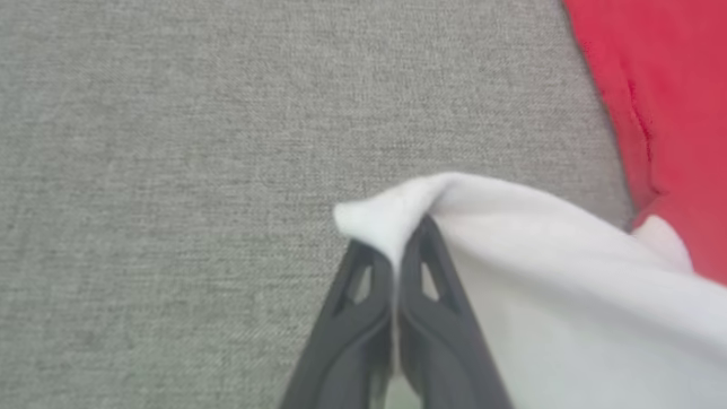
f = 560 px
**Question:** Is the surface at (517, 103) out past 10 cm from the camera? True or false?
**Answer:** true

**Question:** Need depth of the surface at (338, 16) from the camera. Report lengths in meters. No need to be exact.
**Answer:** 0.19 m

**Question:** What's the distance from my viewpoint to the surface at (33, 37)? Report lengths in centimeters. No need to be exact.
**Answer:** 18 cm

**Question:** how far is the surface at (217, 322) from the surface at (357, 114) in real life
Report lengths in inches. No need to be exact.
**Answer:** 3 in

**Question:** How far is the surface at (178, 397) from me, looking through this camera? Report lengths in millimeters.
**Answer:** 122 mm

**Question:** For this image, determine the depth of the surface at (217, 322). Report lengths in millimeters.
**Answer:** 130 mm

